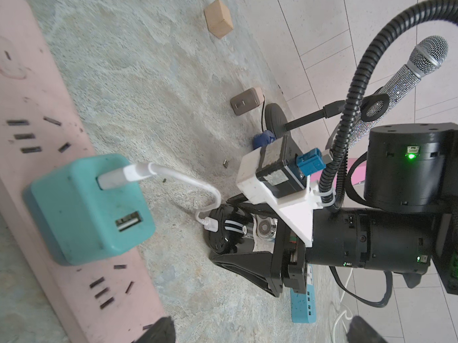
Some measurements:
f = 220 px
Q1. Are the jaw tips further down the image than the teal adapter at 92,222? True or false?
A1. True.

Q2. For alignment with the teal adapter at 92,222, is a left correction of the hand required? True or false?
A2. True.

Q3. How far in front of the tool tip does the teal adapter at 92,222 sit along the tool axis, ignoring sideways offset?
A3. The teal adapter at 92,222: 1.6 cm.

